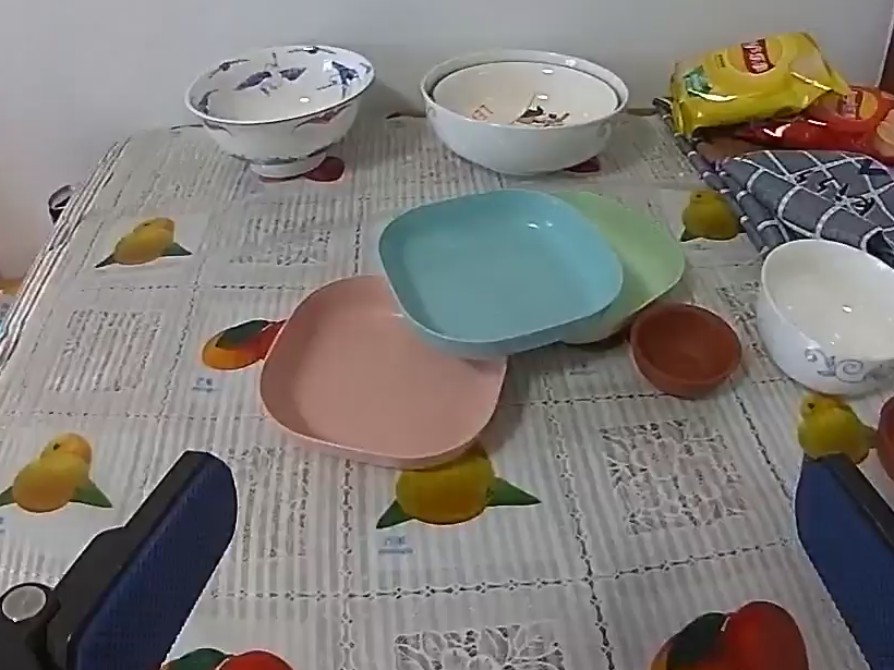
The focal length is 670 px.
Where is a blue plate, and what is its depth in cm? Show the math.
Location: (495, 273)
Endpoints: (394, 296), (610, 245)
Size in the image = √((610 - 394)² + (296 - 245)²) = 222 px
Actual size ≈ 14.3 cm
Distance from the camera = focal length · actual size / size in the image = 670 · 14.3 / 222 = 43.2 cm
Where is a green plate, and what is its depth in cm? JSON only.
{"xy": [647, 250], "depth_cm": 51.1}
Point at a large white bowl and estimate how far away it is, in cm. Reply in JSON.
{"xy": [471, 92], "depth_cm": 68.2}
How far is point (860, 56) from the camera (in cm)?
78.9
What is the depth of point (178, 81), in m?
0.661
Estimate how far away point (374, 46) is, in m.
0.687
